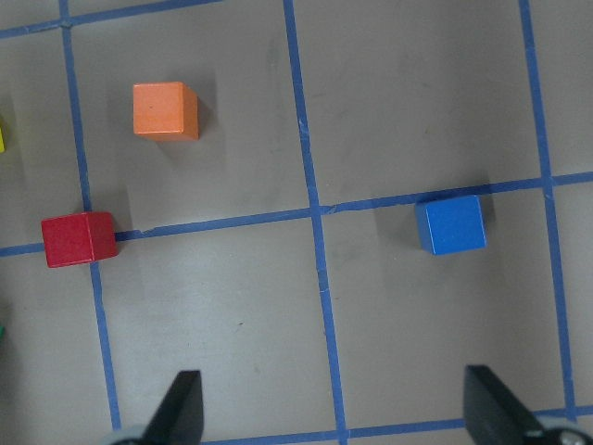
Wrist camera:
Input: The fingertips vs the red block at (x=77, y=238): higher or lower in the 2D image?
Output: lower
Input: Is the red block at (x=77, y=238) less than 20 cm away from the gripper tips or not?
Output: no
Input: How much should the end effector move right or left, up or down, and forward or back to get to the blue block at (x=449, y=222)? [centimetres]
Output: right 13 cm / up 3 cm / forward 24 cm
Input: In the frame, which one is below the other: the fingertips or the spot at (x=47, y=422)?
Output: the spot at (x=47, y=422)
